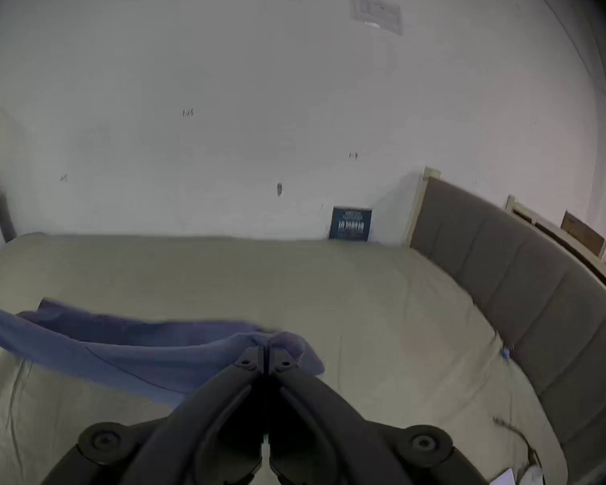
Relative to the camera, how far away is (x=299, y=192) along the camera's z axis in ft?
2.899

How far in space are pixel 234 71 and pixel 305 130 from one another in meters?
0.334

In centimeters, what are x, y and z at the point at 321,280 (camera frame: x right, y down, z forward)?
(5.3, 10.5, 63.3)

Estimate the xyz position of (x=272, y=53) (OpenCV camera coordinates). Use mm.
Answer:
(-80, -661, 621)

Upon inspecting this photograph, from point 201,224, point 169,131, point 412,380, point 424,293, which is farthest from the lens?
point 201,224

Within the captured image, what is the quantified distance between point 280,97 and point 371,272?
664 millimetres

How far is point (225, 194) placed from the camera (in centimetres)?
82.9

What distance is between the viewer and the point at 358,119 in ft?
2.588

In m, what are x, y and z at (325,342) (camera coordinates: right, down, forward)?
(0.050, 0.201, 0.436)

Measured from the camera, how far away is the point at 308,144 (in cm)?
80.3

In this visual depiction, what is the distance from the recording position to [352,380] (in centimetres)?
36.0

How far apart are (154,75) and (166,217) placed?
1.870 feet

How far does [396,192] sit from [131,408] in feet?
3.634

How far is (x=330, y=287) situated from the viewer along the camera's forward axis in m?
0.605

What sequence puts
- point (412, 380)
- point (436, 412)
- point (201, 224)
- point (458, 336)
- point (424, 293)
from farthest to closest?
point (201, 224) → point (424, 293) → point (458, 336) → point (412, 380) → point (436, 412)

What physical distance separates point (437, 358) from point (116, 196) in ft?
3.907

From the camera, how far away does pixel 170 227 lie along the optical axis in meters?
0.837

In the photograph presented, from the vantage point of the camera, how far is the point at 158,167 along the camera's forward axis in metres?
0.720

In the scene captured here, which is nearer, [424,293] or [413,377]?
[413,377]

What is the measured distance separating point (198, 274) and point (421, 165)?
0.970 meters

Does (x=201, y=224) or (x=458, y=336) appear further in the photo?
(x=201, y=224)

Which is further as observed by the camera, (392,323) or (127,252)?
(127,252)

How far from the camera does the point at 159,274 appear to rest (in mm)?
566
